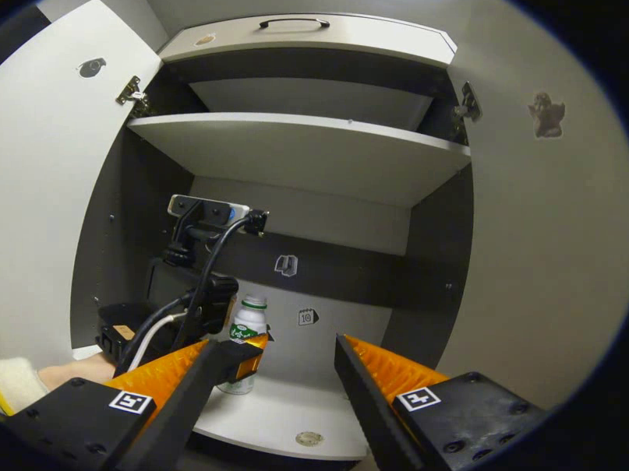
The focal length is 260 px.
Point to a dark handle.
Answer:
(265, 24)

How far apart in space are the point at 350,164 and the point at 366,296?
0.278m

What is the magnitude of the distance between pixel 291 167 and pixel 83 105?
0.349 metres

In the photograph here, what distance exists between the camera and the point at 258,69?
0.320m

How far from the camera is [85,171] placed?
0.711 ft

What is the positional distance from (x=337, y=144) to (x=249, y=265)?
316mm

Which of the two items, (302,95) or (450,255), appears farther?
(302,95)

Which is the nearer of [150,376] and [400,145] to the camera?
[150,376]

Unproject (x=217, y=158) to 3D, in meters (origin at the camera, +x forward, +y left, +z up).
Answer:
(0.406, 0.173, 0.160)

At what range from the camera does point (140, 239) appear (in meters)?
0.382

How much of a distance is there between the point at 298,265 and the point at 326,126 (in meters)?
0.305

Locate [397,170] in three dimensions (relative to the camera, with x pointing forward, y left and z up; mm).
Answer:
(333, -123, 103)

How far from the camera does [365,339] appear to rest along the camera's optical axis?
452mm

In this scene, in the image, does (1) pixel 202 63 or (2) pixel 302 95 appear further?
(2) pixel 302 95

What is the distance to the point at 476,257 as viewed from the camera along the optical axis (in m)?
0.196

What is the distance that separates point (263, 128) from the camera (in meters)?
0.282

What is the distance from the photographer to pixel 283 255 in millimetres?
481

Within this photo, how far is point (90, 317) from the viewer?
0.856 ft
